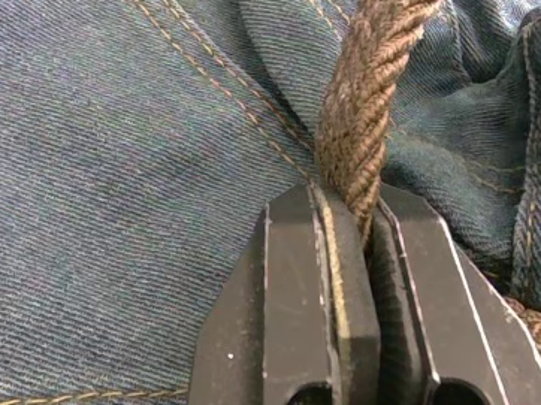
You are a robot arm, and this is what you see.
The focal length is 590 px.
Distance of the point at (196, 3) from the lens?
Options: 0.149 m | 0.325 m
0.149 m
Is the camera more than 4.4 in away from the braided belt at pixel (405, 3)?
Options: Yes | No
No
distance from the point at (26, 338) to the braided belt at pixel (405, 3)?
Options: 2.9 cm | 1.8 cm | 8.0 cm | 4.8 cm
8.0 cm
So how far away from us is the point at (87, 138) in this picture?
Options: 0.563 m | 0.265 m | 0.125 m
0.125 m
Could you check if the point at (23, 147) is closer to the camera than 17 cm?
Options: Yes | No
Yes
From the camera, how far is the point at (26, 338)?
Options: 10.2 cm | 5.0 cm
10.2 cm
